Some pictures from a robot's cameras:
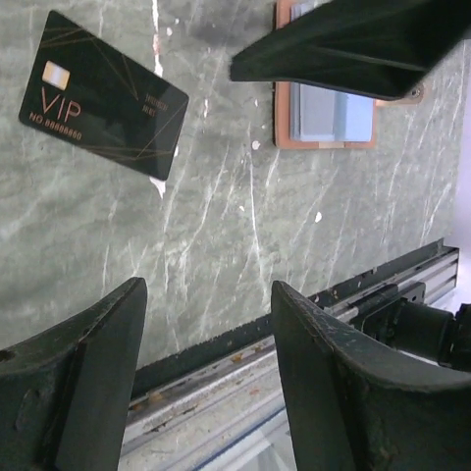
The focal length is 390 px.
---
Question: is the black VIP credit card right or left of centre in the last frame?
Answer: left

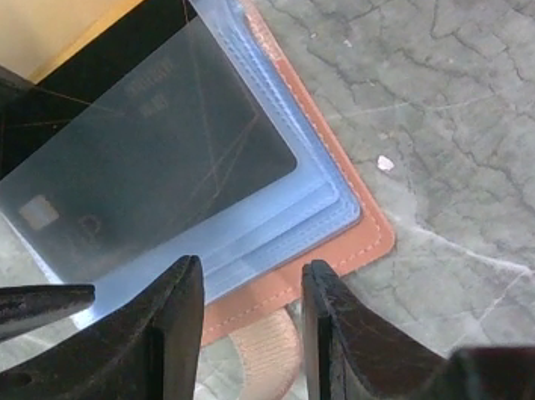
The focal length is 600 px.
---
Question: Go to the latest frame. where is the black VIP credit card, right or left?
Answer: left

